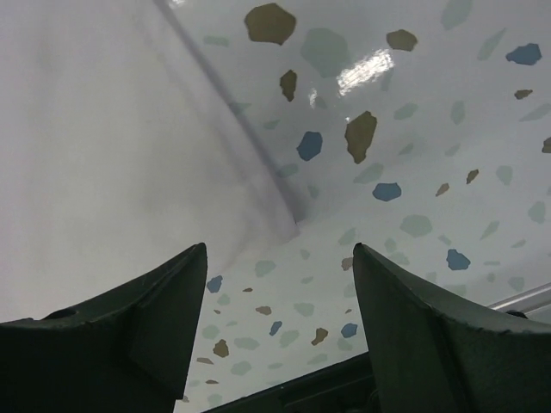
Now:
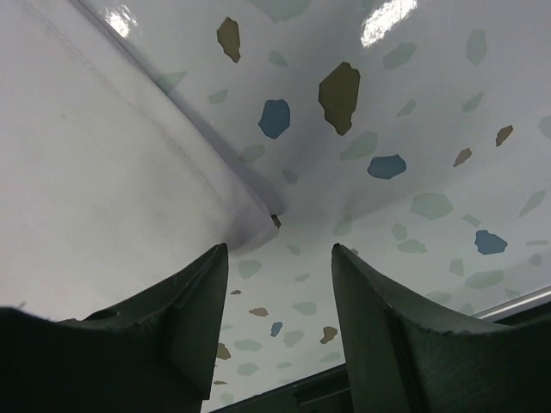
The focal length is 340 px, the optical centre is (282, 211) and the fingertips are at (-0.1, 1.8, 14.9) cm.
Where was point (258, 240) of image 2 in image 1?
[279, 242]
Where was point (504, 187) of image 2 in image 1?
[470, 215]
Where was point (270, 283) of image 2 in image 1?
[279, 283]
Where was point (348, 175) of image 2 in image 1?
[357, 195]
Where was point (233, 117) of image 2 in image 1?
[279, 141]
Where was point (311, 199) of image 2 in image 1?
[326, 211]
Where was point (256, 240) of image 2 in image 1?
[277, 242]
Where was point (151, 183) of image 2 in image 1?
[202, 185]
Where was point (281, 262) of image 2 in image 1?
[292, 265]
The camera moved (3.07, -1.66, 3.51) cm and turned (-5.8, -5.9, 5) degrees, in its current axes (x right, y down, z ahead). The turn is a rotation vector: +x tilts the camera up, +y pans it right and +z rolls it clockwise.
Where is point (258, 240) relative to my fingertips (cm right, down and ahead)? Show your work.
Match in image 1: (279, 242)
Lens distortion: small
Corrected for the turn = (279, 242) rotated by (5.8, 5.9, -5) degrees = (315, 206)
Shift in x = 315 - 258 = 57 px
Pixels from centre = 315 - 282 = 33 px
Depth = (focal length · move right - pixels from centre · move ahead) / shift = (340 · 3.07 - 33 · 3.51) / 57 = (1043.8 - 115.83) / 57 = 927.97 / 57 = 16.3 cm
Right of the camera = (x - centre x) · depth / focal length = (258 - 282) · 16.3 / 340 = -1.2 cm
Down from the camera = (y - centre y) · depth / focal length = (240 - 211) · 16.3 / 340 = 1.4 cm
From the fingertips = (right, down, depth) - fingertips = (-1.2, 1.4, 16.3) - (-0.1, 1.8, 14.9) = (-1.1, -0.4, 1.4) cm
Would closing now pinch that exact spot? maybe
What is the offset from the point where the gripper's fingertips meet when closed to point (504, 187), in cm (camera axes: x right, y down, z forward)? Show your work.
Match in image 1: (470, 215)
Lens distortion: small
Corrected for the turn = (470, 215) rotated by (5.8, 5.9, -5) degrees = (518, 160)
Shift in y = 160 - 187 = -27 px
Pixels from centre = 160 - 211 = -51 px
Depth = (focal length · move down - pixels from centre · move ahead) / shift = (340 · (-1.66) - (-51) · 3.51) / (-27) = (-564.4 - (-179.01)) / (-27) = -385.39 / (-27) = 14.3 cm
Right of the camera ≈ 9.5 cm
Down from the camera ≈ -1.1 cm
From the fingertips = (right, down, depth) - fingertips = (9.5, -1.1, 14.3) - (-0.1, 1.8, 14.9) = (9.6, -2.9, -0.6) cm
Would closing now pinch that exact spot? no
